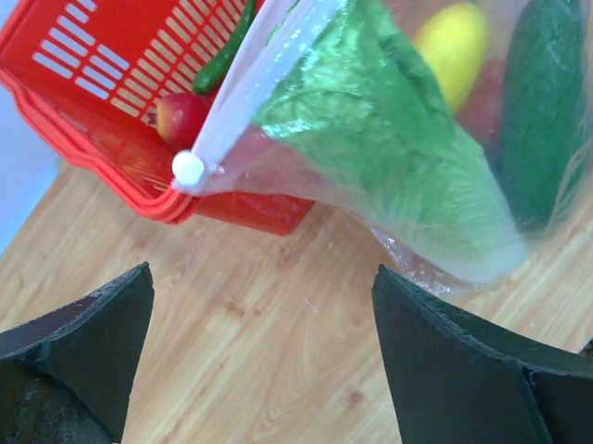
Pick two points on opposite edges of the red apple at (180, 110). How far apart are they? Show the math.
True span ~ 7.1 cm
Edge pixels: (167, 144), (188, 93)
Apparent span = sqrt((188 - 167)**2 + (144 - 93)**2) = 55 px
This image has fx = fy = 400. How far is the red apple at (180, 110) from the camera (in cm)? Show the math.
Distance = focal length * true span / apparent span = 400 * 7.1 / 55 = 51.6 cm
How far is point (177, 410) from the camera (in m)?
0.484
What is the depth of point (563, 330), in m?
0.348
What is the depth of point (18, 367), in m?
0.067
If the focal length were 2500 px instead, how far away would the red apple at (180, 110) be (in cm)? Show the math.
Distance = focal length * true span / apparent span = 2500 * 7.1 / 55 = 322.7 cm
